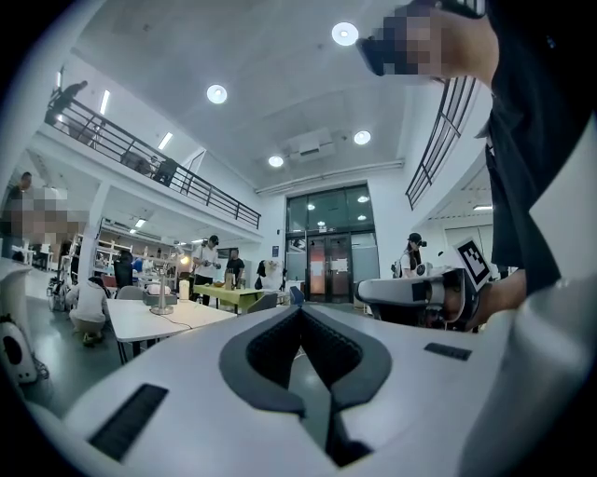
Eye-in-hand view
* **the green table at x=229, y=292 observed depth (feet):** 6
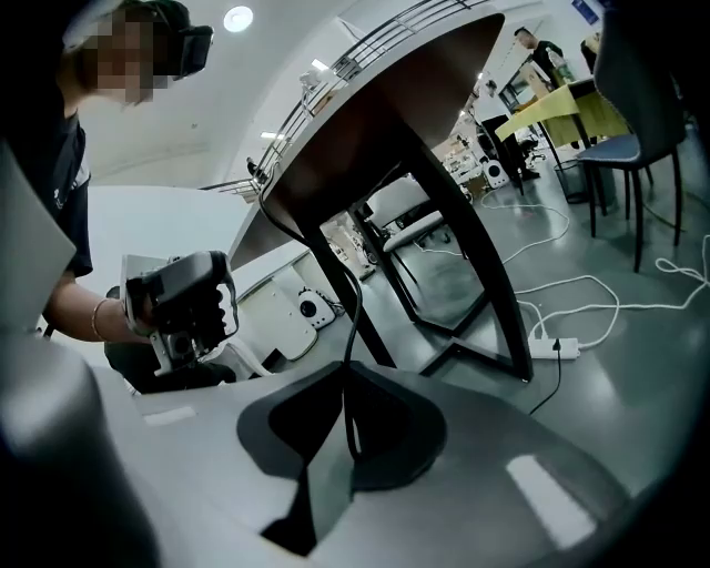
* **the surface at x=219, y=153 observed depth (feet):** 12
